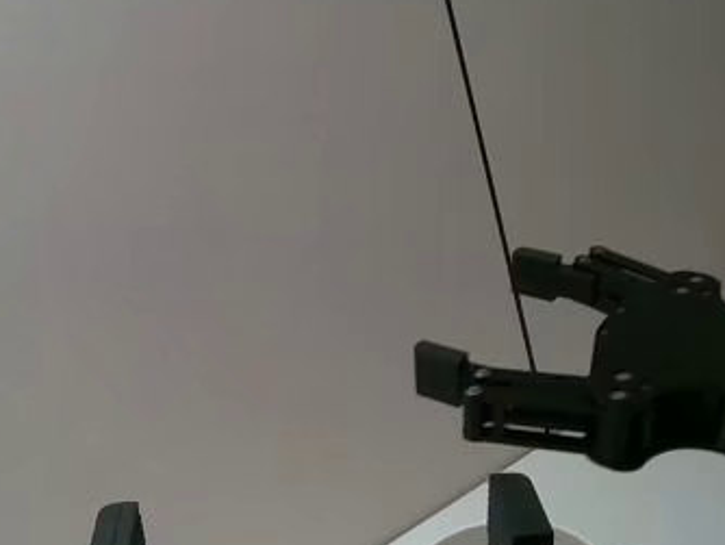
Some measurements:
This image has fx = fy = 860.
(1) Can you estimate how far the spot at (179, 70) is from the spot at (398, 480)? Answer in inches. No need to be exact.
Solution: About 13 inches.
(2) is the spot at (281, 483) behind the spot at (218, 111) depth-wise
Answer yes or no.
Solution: Yes.
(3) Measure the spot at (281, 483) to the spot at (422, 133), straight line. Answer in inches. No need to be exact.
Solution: About 10 inches.
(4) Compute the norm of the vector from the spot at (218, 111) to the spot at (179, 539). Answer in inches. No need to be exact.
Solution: About 11 inches.
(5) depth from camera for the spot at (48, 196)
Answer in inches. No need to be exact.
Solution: About 18 inches.
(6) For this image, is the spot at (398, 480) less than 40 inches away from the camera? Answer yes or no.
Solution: Yes.
